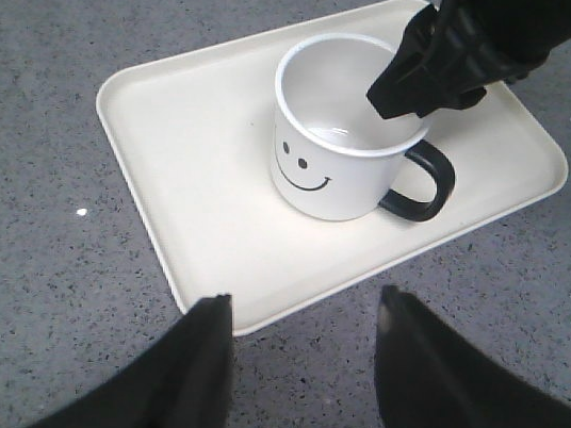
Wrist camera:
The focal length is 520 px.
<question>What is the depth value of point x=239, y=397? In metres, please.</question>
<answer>0.298</answer>
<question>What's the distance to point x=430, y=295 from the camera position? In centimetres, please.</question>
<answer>33.8</answer>
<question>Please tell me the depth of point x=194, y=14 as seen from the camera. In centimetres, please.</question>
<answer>44.5</answer>
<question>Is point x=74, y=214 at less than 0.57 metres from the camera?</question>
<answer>yes</answer>
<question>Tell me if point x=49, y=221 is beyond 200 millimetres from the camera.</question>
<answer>yes</answer>
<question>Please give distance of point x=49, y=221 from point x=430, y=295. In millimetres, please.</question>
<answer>249</answer>
